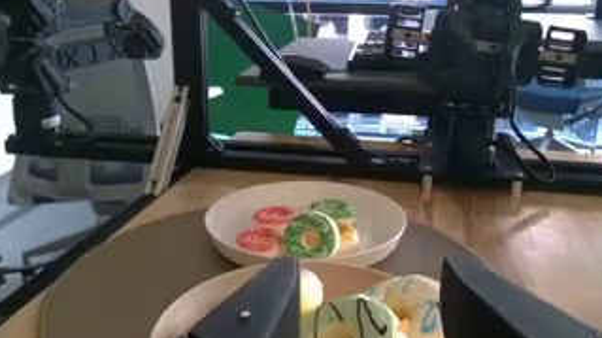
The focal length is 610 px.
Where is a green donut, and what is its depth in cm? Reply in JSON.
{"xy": [314, 233], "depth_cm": 55.4}
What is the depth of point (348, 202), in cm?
65.7
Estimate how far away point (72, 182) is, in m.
1.968
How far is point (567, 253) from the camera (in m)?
0.587
